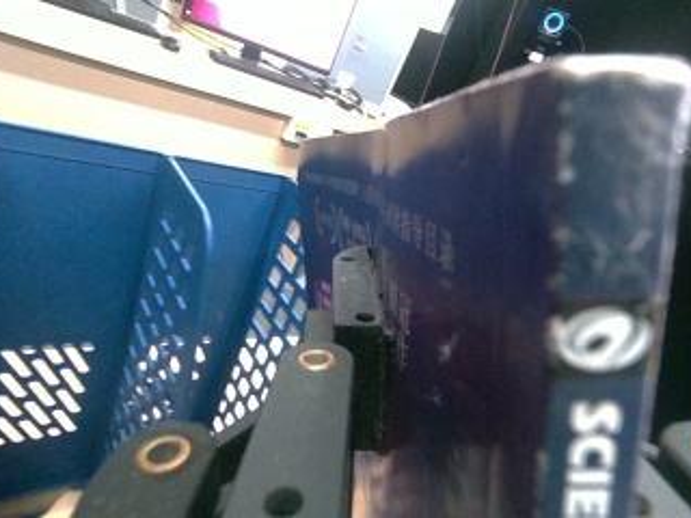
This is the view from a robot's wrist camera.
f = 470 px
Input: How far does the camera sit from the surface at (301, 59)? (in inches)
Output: 74.0 inches.
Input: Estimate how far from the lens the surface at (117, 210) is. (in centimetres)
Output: 26.2 centimetres.
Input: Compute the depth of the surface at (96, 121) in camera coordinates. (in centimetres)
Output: 130.8 centimetres.
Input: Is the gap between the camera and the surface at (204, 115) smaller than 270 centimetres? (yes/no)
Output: Yes.
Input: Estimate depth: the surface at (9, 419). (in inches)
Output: 11.7 inches.
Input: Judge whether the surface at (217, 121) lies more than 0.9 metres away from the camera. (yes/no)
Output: Yes.
